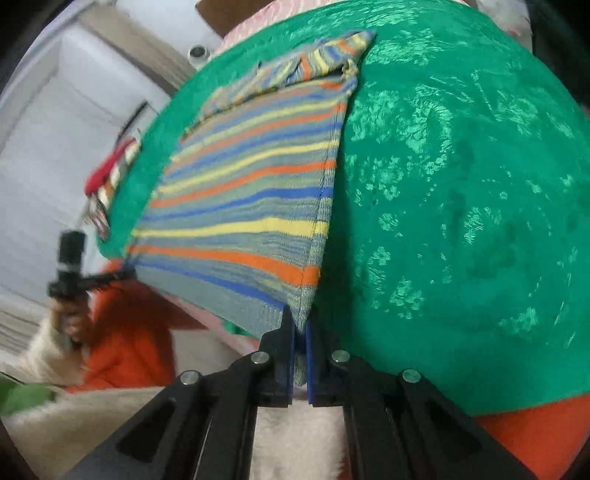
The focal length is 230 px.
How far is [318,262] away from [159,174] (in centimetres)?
43.0

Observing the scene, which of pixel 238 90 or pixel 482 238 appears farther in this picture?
pixel 238 90

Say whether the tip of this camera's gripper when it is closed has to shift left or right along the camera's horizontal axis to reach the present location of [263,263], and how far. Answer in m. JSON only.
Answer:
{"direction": "left", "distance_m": 0.024}

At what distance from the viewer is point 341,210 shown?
15.8cm

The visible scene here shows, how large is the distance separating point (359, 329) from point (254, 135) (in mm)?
226

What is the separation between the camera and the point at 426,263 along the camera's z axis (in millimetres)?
119

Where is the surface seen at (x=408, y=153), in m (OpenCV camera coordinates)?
(0.081, -0.072, 0.142)

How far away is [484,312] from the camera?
0.092 metres

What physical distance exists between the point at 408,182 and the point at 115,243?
0.607m

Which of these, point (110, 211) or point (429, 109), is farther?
point (110, 211)

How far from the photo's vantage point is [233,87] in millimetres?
362

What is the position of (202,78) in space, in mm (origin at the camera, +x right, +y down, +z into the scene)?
(-379, -681, 647)

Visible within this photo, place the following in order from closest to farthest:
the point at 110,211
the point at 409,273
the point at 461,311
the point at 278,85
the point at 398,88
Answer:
the point at 461,311
the point at 409,273
the point at 398,88
the point at 278,85
the point at 110,211

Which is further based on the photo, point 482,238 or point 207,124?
point 207,124

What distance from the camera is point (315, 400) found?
6.8cm

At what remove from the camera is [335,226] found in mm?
157

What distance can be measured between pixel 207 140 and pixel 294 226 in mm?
264

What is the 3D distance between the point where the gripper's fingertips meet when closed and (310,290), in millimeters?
19

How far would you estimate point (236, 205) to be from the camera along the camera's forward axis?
7.64 inches

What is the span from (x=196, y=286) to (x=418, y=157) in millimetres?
211

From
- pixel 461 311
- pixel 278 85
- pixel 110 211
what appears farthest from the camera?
pixel 110 211

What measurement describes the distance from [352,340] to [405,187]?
0.106 m

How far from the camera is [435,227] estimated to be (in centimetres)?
12.1

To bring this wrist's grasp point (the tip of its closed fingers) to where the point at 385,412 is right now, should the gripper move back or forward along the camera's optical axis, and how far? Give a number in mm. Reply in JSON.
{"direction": "back", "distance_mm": 78}

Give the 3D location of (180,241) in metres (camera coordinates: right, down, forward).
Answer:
(-0.132, -0.011, 0.230)

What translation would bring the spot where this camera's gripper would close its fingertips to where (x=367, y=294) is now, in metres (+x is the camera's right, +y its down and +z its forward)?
(0.041, -0.011, 0.002)

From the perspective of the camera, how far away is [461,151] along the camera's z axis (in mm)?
117
